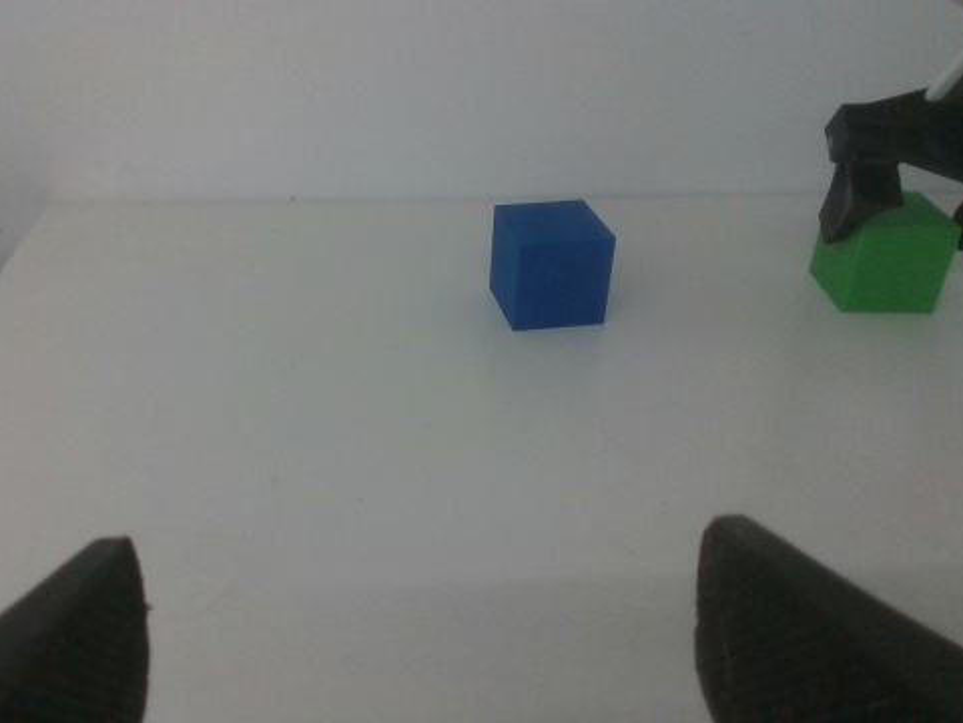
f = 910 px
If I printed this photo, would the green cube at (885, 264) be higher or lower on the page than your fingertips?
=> higher
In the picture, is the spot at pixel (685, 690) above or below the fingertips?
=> below
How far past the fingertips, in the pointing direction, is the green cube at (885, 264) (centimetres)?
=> 36.6
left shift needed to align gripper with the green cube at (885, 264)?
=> no
